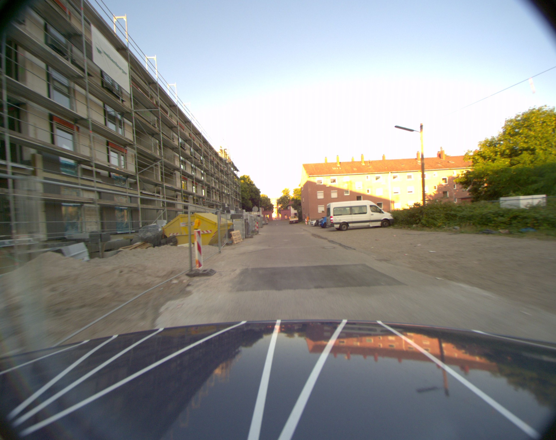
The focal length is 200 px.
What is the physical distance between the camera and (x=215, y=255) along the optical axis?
889 cm

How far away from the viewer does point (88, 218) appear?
34.0 feet

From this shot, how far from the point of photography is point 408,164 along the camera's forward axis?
41122mm

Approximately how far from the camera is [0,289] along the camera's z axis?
4.87 m

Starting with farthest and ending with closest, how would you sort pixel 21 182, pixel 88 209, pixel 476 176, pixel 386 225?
1. pixel 476 176
2. pixel 386 225
3. pixel 88 209
4. pixel 21 182

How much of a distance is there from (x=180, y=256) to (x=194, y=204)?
16.3 m

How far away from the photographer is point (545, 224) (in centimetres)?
876

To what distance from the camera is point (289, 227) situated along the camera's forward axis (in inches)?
1041

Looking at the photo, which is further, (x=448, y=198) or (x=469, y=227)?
(x=448, y=198)

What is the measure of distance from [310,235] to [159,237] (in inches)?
425

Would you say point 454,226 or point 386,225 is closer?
point 454,226

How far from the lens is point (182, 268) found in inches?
272

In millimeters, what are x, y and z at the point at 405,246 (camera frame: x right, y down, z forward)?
(5609, 1096, 8669)

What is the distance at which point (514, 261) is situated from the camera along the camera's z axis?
552 cm

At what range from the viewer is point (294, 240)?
527 inches

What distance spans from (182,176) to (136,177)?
927 centimetres

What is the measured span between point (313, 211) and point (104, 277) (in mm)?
36710

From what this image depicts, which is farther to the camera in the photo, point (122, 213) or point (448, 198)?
point (448, 198)

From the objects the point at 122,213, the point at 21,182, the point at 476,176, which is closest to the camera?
the point at 21,182

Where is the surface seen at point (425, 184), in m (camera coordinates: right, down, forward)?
(29.68, -7.68, 39.69)

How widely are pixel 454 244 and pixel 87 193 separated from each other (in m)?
17.9

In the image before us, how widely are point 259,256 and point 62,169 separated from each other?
10180mm

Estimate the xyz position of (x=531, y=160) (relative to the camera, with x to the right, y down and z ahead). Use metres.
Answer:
(19.08, -4.65, 14.79)
